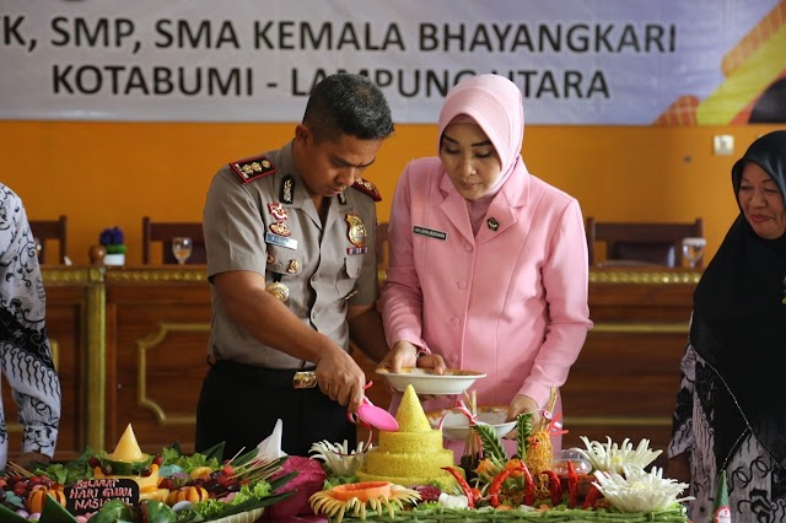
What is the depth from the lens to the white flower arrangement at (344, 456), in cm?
337.6
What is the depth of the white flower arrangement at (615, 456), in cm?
330.3
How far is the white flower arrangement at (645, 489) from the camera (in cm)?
313.0
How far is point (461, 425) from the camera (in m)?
3.582
